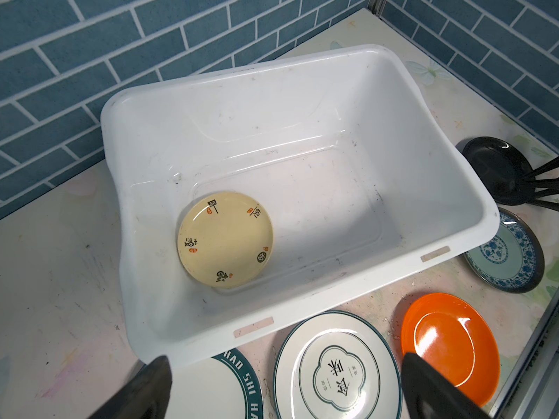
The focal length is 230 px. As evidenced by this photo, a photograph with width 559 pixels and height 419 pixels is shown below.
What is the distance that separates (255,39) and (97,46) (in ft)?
0.952

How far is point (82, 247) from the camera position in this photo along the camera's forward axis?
37.8cm

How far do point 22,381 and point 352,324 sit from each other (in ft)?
1.510

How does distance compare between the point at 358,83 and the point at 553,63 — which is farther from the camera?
the point at 553,63

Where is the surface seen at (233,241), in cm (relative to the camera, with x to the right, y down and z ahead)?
(-7.5, 5.1, 38.5)

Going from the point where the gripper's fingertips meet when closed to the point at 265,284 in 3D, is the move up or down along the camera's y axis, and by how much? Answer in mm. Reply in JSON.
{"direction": "down", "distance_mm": 54}

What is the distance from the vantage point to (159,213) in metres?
0.335

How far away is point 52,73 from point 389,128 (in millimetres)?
491

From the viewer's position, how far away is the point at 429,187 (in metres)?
0.347

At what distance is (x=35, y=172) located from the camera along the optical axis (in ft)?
1.290

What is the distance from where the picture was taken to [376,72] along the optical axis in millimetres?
394

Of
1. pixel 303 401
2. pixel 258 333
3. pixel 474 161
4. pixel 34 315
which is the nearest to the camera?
pixel 258 333

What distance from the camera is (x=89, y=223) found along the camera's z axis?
39.4 cm

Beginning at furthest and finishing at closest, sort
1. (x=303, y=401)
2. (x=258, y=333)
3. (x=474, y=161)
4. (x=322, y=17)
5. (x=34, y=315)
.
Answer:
(x=322, y=17) > (x=474, y=161) > (x=34, y=315) > (x=303, y=401) > (x=258, y=333)

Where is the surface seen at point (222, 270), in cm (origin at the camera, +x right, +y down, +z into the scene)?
(-8.9, 9.1, 36.4)

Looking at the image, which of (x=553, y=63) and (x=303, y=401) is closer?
(x=303, y=401)

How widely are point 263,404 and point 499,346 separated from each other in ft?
1.255

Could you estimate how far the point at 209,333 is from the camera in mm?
207

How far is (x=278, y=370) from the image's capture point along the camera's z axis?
31.1 centimetres

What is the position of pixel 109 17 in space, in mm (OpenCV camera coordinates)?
(-224, -236, 338)

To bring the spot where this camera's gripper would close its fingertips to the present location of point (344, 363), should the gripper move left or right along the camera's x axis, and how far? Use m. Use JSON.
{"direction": "right", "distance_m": 0.095}

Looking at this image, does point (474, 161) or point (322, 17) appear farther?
point (322, 17)

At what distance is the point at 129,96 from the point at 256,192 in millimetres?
216

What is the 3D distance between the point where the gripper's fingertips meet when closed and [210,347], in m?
0.143

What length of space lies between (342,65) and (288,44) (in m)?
0.277

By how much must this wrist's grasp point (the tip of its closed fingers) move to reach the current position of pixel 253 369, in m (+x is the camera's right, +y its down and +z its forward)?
(-0.037, 0.146, 0.215)

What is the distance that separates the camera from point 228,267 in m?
0.367
